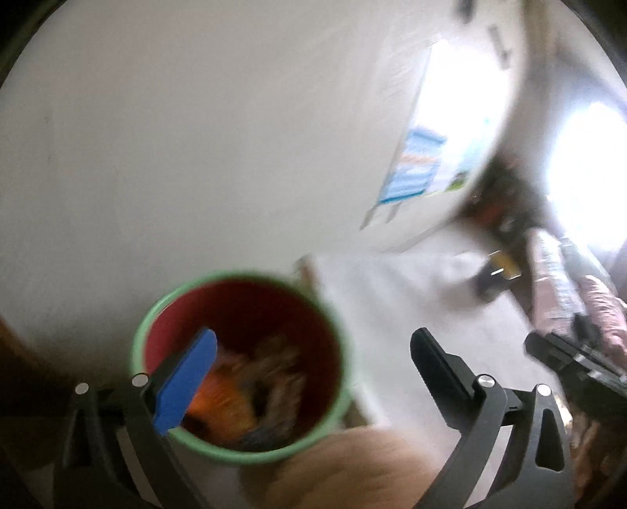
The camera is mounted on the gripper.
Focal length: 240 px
How far back from the lens is the orange bag at pixel x=219, y=396?
=> 275 millimeters
Give me the range from the camera to the bin at pixel x=164, y=309.
=> 250 millimeters
Give me the depth of point x=194, y=103.
=> 236 millimeters
the depth at point x=245, y=113?
=> 296 millimeters
Can you estimate how far point x=498, y=157 is from the bin at pixel x=164, y=309?
=> 2802 millimeters
quick q: point x=169, y=98 under 400 millimeters from the cam? Write 1 for yes and 0 for no.
=> 1
